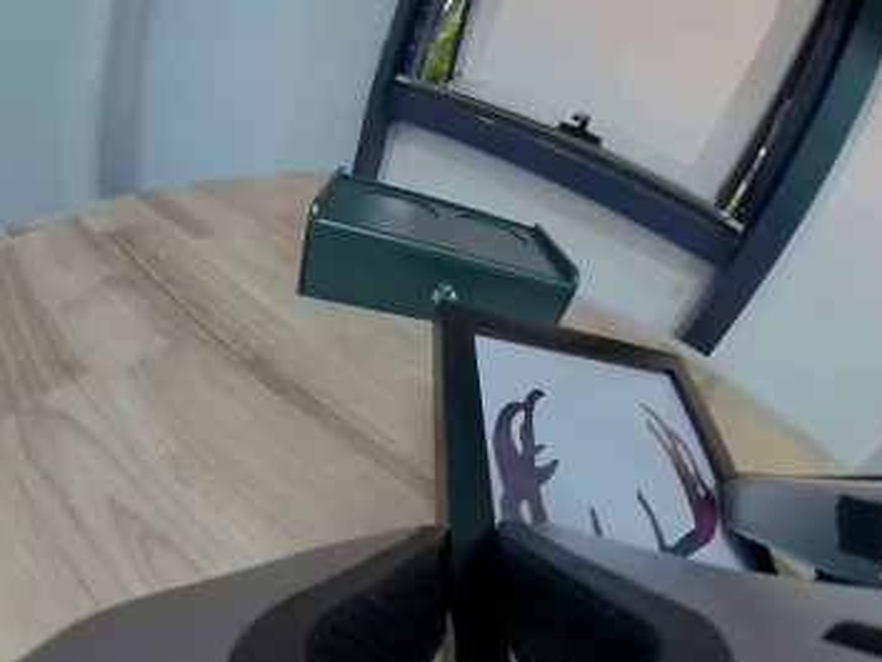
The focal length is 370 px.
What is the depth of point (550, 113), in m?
0.866
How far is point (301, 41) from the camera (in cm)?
54.1
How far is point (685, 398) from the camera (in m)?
0.172
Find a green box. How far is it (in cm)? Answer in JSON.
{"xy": [441, 256], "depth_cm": 30.1}
